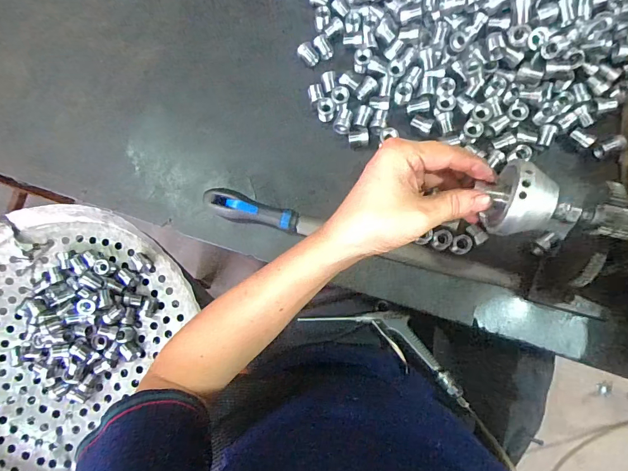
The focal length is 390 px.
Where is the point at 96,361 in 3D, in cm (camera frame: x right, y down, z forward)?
(-28.4, 16.5, 47.2)

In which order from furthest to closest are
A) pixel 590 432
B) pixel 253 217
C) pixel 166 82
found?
pixel 590 432 → pixel 166 82 → pixel 253 217

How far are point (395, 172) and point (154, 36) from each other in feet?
1.429

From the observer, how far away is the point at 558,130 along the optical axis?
1.497 ft

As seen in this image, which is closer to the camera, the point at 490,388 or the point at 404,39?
the point at 404,39

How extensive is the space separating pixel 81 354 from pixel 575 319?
57.8cm

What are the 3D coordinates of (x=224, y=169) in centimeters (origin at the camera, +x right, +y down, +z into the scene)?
(-11.3, -8.1, 48.1)

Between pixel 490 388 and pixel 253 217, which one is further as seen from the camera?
pixel 490 388

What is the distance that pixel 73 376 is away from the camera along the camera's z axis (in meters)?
0.467

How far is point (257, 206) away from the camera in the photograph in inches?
17.96

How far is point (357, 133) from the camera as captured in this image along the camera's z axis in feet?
1.524

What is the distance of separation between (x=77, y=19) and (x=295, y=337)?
1.767 ft

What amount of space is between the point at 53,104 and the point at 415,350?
0.604m

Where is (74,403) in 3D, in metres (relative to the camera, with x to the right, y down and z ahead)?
(-0.317, 0.223, 0.473)

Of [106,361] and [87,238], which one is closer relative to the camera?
[106,361]

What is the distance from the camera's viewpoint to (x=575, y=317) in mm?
427

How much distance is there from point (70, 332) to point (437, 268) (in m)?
0.460

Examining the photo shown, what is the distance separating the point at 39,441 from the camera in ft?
1.511

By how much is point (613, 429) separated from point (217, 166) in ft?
3.592

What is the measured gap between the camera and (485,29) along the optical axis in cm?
46.2

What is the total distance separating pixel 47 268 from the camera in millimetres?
513

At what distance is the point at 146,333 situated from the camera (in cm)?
49.9

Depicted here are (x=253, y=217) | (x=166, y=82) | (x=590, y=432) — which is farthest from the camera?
(x=590, y=432)
